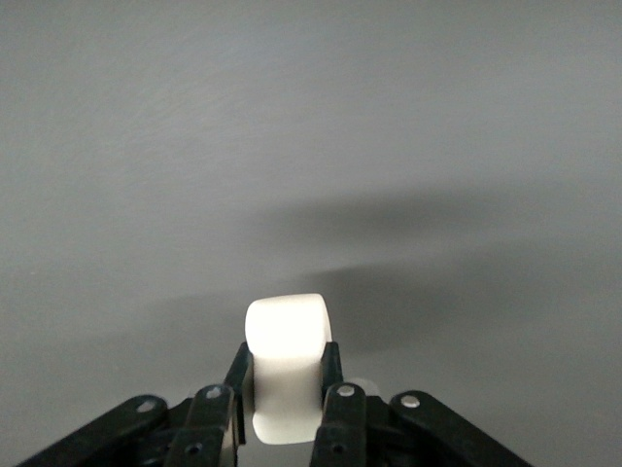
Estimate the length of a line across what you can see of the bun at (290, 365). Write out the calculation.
Actual size: about 5.9 cm
Endpoints: (285, 296), (297, 442)
Apparent size = sqrt((297 - 285)^2 + (442 - 296)^2) = 146 px
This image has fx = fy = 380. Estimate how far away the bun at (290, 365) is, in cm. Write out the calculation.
Depth = focal length * actual size / apparent size = 380 * 5.9 / 146 = 15.4 cm
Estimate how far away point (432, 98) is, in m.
0.245
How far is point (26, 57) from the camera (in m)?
0.232
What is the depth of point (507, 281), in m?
0.272
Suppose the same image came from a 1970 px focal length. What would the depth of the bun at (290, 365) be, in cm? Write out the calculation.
Depth = focal length * actual size / apparent size = 1970 * 5.9 / 146 = 79.6 cm
